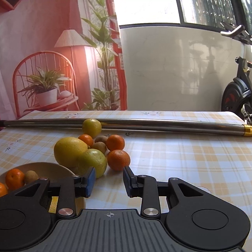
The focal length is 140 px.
### dist the silver pole at <154, 125> to the tablecloth at <183, 164>? Give it in cm. Tell me briefly.
About 12.7 cm.

### the tablecloth at <183, 164> further than 50 cm from cam
Answer yes or no.
no

### Straight-line distance, the spot at pixel <152, 31> to the spot at pixel <113, 152>? Give it in cm. Answer in a sentence.
They're about 132.5 cm apart.

### Which is closer to the camera if you compare the spot at pixel <12, 79> and the silver pole at <154, 125>? Answer in a sentence.
The nearer one is the silver pole at <154, 125>.

### Say how far the spot at pixel <78, 73> is from the spot at pixel <83, 157>. Give it in cm. Tell me briefly.
Close to 83.0 cm.

### Order the spot at pixel <179, 137> and the spot at pixel <83, 157> by distance to the camera: which is closest? Answer in a sentence.
The spot at pixel <83, 157> is the nearer one.

### In the actual world, the spot at pixel <211, 67> is how far from the spot at pixel <12, 79>? Give it in cm. Answer in a sentence.
They're about 159.3 cm apart.

### Verify: the spot at pixel <113, 152> has smaller depth from the camera than the spot at pixel <152, 31>. Answer yes or no.
yes

